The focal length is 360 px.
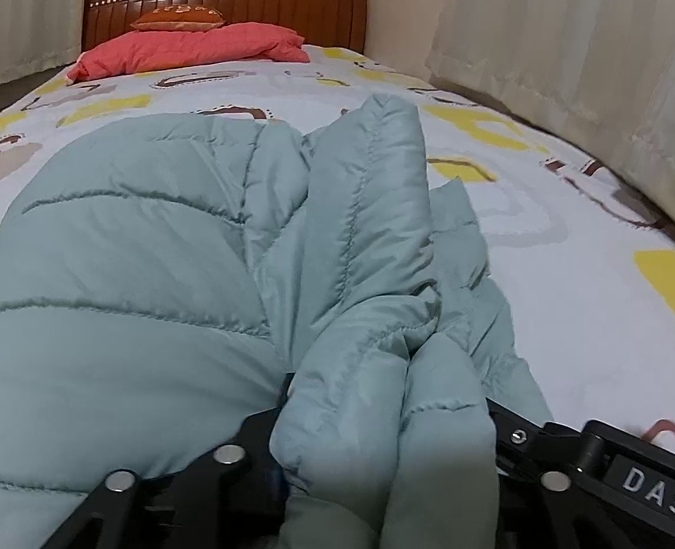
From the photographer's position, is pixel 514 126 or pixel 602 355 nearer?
pixel 602 355

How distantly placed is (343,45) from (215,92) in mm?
1292

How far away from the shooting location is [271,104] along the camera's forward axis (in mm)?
563

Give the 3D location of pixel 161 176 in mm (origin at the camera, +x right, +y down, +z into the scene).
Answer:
(-81, -46, 150)

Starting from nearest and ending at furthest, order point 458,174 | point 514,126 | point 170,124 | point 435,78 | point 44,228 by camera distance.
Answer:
point 44,228, point 170,124, point 458,174, point 514,126, point 435,78

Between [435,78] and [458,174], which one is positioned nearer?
[458,174]

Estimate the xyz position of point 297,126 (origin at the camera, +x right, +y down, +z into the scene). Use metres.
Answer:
(-0.056, -0.206, 0.475)

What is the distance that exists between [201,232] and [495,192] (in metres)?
0.35

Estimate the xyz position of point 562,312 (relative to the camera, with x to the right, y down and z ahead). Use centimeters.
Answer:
(17.2, 2.6, 23.9)

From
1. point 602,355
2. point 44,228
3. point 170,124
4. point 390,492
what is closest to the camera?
point 390,492

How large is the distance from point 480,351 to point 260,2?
1861mm

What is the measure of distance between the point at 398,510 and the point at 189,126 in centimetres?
19.6

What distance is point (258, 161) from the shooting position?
0.19m

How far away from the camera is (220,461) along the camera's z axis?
0.07 m

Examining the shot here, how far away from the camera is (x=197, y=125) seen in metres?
0.18

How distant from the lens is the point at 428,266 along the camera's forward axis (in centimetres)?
11.8

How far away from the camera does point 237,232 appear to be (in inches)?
6.28

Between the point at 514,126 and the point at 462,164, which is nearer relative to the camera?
the point at 462,164

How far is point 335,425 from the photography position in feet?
0.24

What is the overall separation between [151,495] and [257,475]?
0.083ft

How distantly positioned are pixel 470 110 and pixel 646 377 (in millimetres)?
762

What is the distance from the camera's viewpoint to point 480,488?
59 millimetres

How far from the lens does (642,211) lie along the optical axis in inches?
18.81
